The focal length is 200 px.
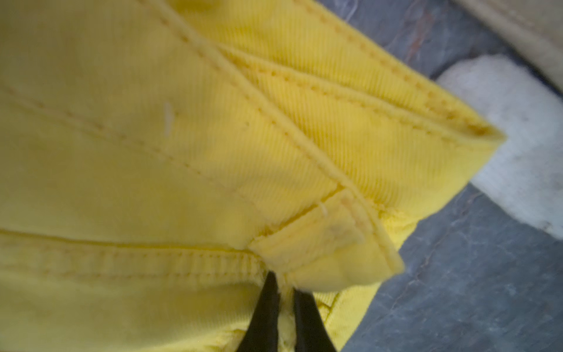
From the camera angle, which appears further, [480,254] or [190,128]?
[480,254]

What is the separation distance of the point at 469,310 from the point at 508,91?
114 millimetres

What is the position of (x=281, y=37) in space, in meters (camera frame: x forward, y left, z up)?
(0.059, 0.001, 0.037)

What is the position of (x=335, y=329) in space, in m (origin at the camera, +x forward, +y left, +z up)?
(0.098, -0.026, -0.075)

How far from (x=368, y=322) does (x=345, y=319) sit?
0.030m

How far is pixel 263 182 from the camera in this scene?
0.244ft

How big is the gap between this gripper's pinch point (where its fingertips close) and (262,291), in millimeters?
20

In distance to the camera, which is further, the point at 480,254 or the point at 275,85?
the point at 480,254

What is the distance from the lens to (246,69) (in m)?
0.063

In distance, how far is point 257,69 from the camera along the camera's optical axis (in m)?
0.062

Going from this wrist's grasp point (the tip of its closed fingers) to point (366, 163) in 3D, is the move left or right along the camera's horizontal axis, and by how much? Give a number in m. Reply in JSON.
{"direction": "right", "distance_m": 0.030}

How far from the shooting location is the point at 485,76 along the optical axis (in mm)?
61

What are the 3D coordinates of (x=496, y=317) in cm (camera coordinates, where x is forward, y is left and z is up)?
(11.3, -12.2, -8.0)

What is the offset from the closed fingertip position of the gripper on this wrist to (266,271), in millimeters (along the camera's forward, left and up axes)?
(-5, 7, 7)

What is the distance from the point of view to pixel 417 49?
6.2cm

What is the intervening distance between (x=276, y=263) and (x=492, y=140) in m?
0.085

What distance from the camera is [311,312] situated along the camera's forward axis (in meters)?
0.067

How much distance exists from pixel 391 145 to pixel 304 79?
0.035 m

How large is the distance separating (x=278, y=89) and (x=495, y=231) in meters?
0.113

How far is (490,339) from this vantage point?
0.121 meters

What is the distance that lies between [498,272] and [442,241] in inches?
1.52

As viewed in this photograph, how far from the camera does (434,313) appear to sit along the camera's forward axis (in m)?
0.112

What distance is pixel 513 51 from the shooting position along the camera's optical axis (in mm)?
61

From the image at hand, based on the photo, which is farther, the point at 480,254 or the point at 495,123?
the point at 480,254

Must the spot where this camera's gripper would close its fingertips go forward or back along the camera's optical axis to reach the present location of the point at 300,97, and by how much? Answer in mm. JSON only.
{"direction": "back", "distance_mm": 30}
